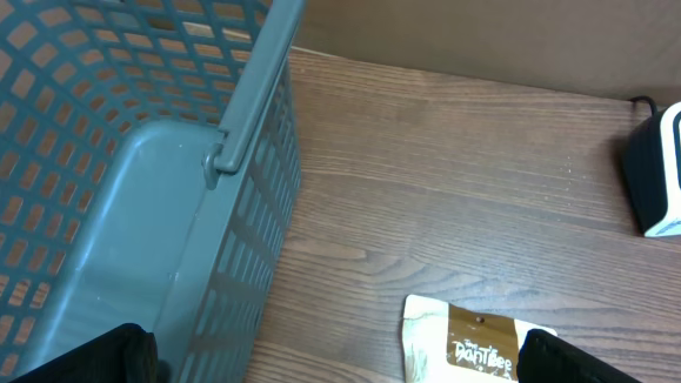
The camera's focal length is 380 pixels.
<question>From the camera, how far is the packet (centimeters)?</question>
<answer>36.8 cm</answer>
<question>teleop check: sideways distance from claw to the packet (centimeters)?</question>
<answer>right 12.6 cm</answer>
